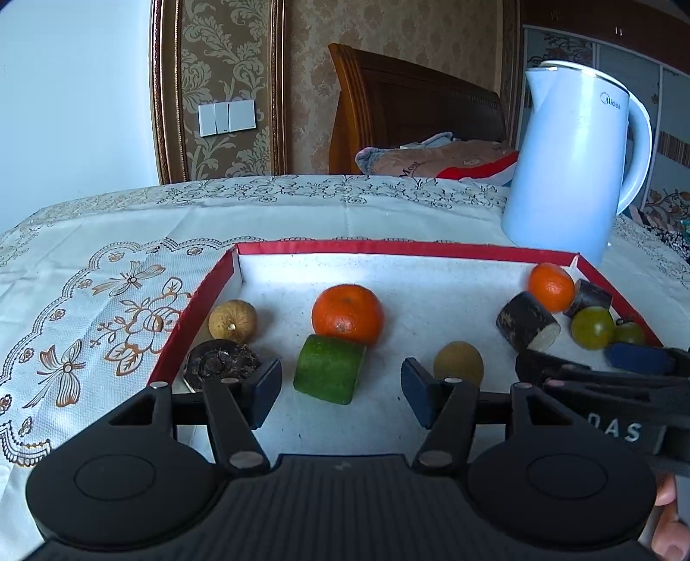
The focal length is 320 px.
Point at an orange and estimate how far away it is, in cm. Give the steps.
Pixel: (347, 314)
Opposite edges: (313, 304), (384, 320)
Span in the image = √((384 - 313)² + (320 - 304)²) = 73 px
True span ≈ 4.2 cm
Distance from the camera = focal length · true span / span in the image = 320 · 4.2 / 73 = 18.4 cm
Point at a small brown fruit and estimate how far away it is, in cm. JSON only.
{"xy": [458, 363], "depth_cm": 15.8}
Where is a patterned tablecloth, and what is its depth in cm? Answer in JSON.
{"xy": [108, 276], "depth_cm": 25.9}
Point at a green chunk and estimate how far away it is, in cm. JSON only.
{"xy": [330, 374], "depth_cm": 14.8}
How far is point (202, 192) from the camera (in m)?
0.463
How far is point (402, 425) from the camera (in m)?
0.152
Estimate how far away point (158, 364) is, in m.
0.135
